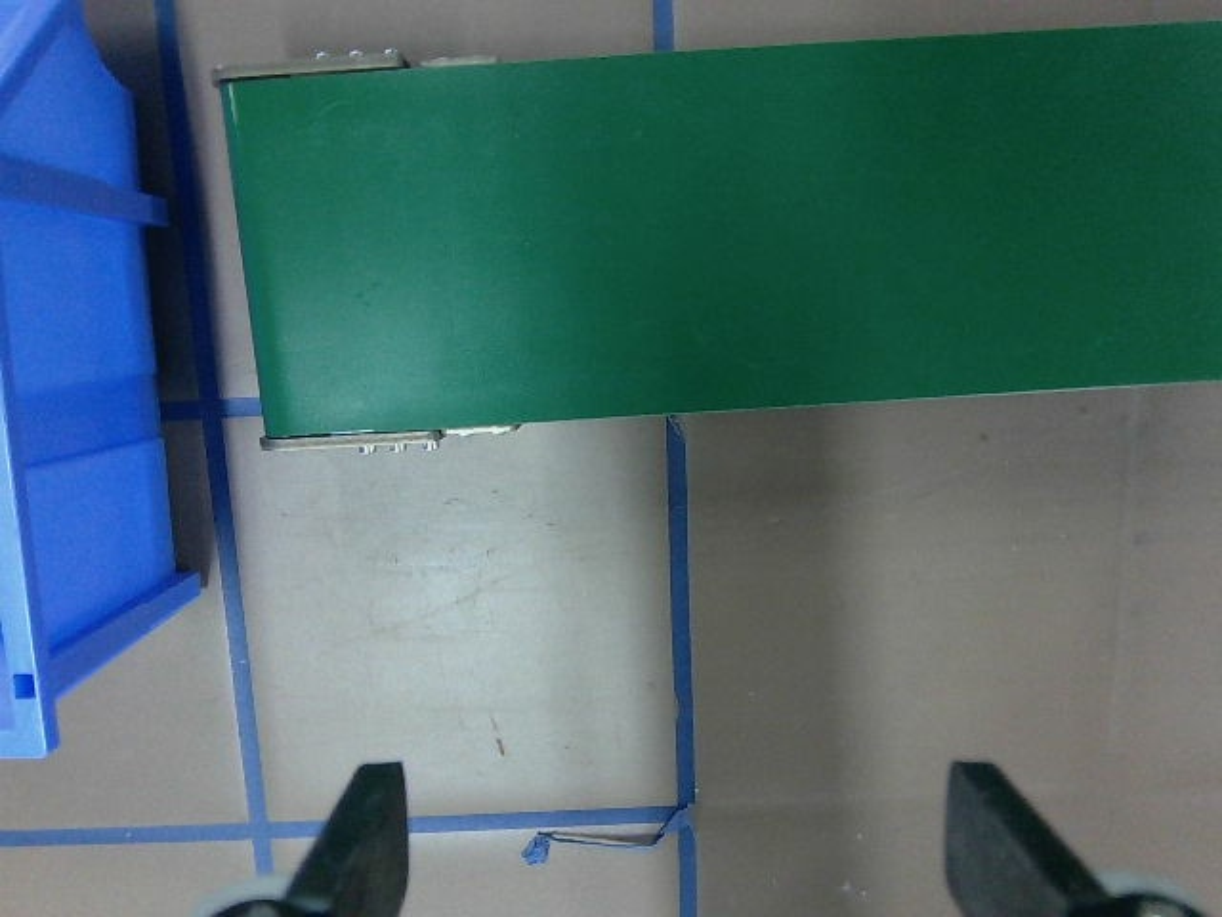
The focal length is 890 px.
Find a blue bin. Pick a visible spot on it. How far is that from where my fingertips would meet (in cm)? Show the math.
Where the fingertips would meet: at (684, 779), depth: about 16.0 cm
Blue bin: at (90, 581), depth: about 38.8 cm
Forward = object depth - fingertip depth = 38.8 - 16.0 = 22.8 cm
Right of the fingertips: about -24.3 cm
Down from the fingertips: about -0.5 cm
Total distance = sqrt(forward^2 + right^2 + down^2) = sqrt(22.8^2 + (-24.3)^2 + (-0.5)^2) = 33.3 cm
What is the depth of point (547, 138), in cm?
37.2
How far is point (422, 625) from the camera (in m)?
0.479
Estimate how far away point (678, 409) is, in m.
0.388
